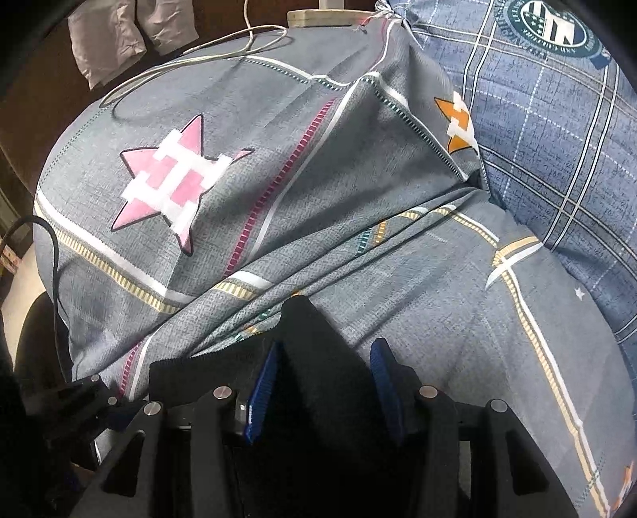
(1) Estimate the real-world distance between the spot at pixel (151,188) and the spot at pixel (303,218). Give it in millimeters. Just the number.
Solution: 110
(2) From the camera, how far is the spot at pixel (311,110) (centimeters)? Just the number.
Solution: 14.0
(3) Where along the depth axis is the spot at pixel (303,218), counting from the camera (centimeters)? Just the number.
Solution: 16.5
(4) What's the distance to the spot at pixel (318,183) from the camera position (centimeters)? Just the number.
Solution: 16.2
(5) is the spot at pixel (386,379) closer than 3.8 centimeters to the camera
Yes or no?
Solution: no
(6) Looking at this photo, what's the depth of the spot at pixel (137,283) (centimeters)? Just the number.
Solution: 12.8
